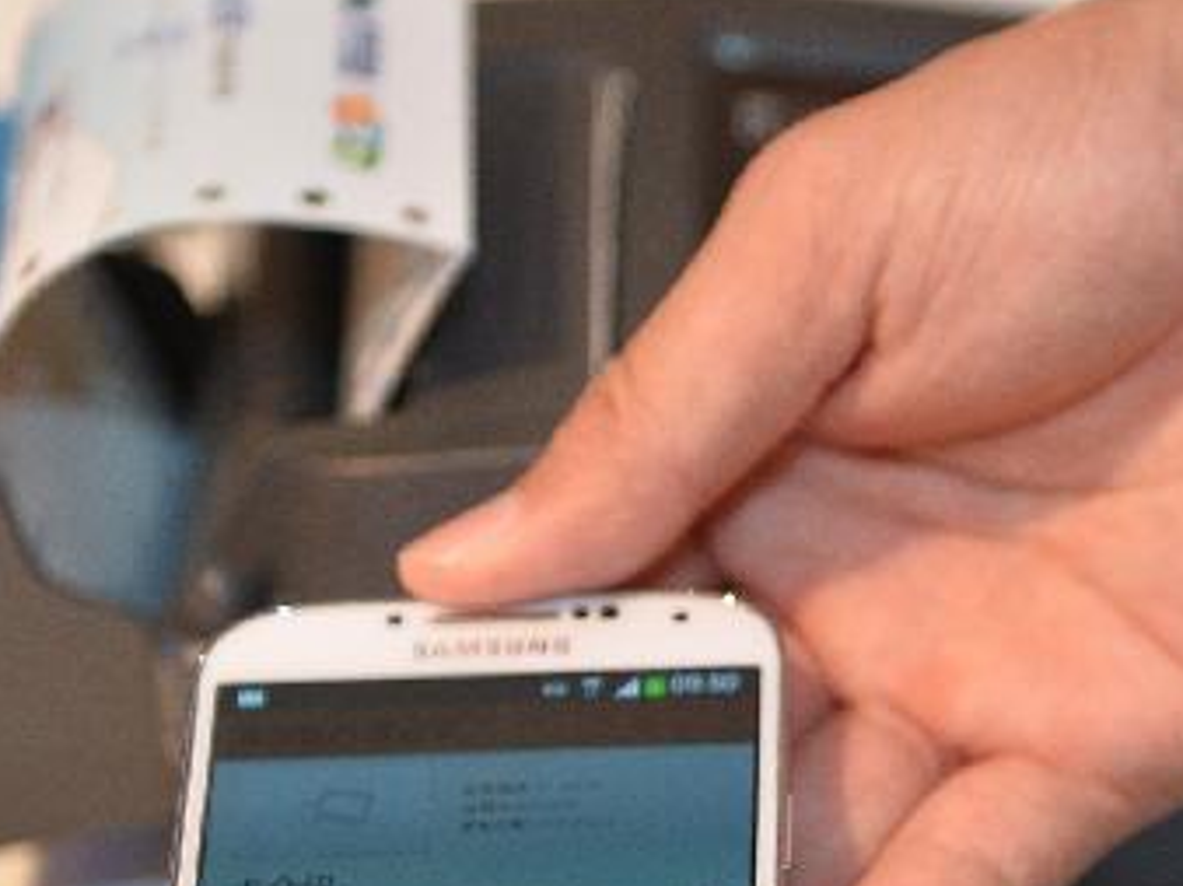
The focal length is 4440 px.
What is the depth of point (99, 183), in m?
0.559
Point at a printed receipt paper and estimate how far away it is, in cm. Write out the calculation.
Location: (253, 106)
Edges: (19, 99), (470, 117)
Span in the image = √((470 - 19)² + (117 - 99)²) = 451 px
Real span ≈ 5.8 cm
Distance from the camera = focal length · real span / span in the image = 4440 · 5.8 / 451 = 57.1 cm
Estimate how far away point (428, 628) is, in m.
0.544
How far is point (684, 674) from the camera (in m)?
0.539
